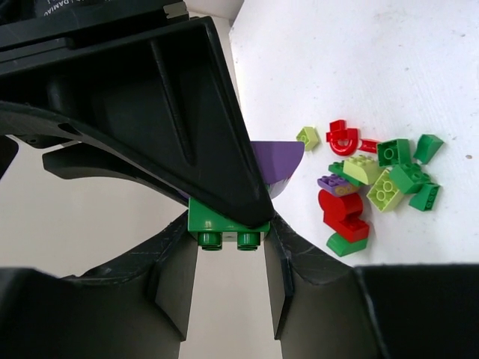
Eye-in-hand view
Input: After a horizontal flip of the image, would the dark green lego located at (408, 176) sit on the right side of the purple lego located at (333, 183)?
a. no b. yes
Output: a.
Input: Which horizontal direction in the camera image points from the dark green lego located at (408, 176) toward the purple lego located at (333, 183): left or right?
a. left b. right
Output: a.
